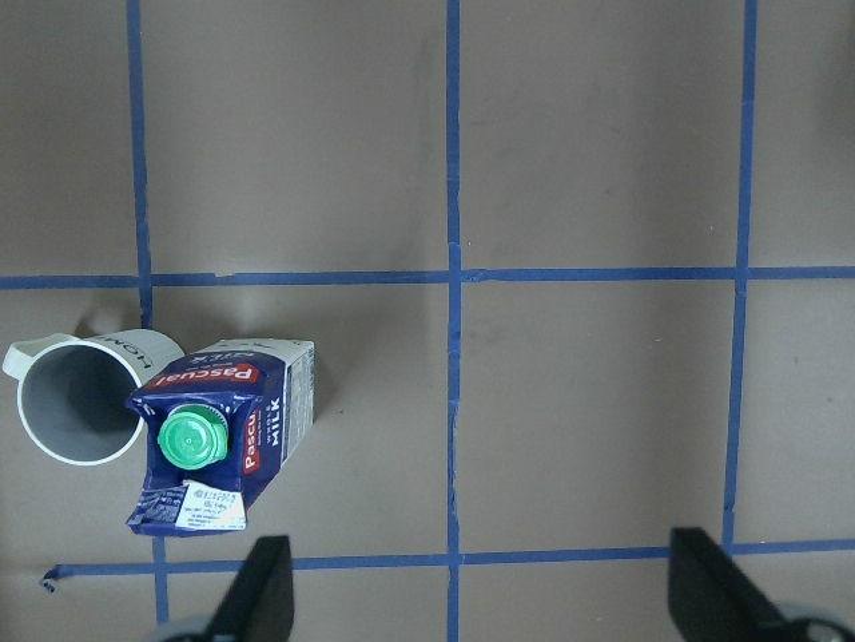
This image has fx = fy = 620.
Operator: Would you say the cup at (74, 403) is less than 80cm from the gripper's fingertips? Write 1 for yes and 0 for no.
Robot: 1
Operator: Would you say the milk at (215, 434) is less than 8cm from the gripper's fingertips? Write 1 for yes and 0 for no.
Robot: 0
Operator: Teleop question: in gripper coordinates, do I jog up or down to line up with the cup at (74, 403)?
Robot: down
